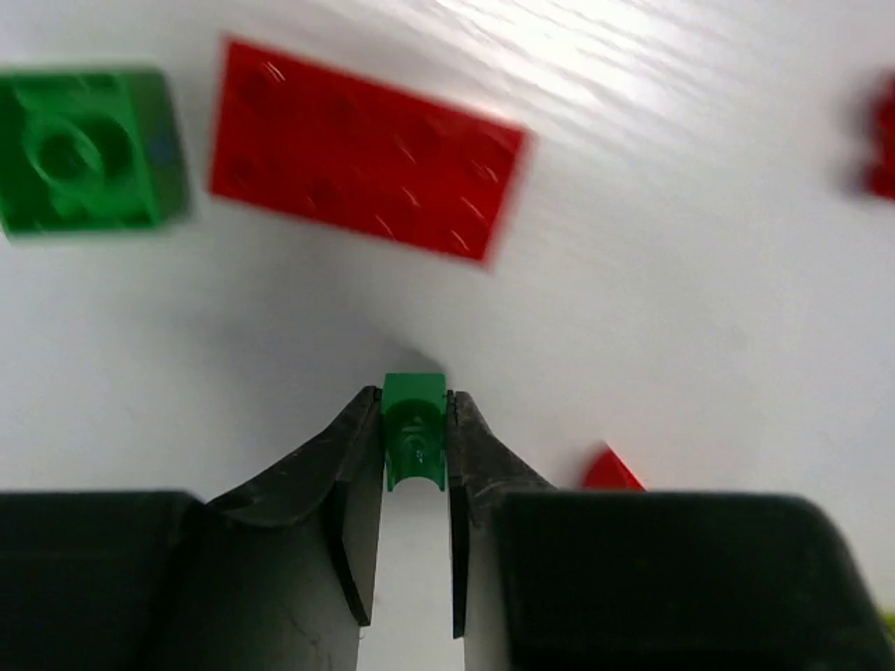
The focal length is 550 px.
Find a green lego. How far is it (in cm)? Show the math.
Position in the image: (91, 157)
Endpoints: (91, 71), (94, 229)
Size in pixels = √((94 - 91)² + (229 - 71)²) = 158 px
Real size ≈ 2.9 cm
Distance = focal length · real size / size in pixels = 550 · 2.9 / 158 = 10.1 cm
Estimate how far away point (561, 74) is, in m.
0.125
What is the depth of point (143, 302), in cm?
14.2
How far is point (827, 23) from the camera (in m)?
0.125
